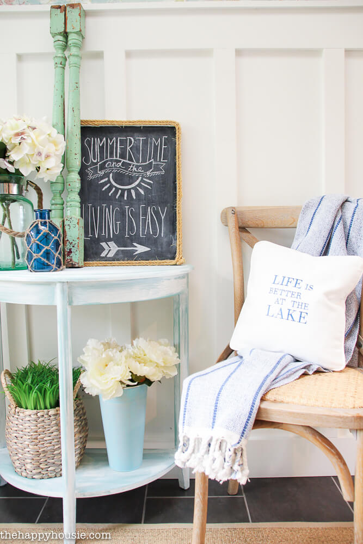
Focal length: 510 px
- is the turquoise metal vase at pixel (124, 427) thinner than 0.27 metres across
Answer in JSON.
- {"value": true}
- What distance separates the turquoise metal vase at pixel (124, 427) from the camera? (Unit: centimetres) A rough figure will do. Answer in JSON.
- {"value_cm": 158}
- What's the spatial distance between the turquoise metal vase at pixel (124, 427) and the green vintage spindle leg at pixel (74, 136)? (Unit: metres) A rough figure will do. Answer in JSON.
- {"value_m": 0.97}
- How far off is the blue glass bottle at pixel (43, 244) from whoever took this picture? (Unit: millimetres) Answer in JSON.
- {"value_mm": 1503}
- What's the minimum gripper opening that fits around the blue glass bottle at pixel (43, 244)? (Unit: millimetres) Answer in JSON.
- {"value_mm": 105}
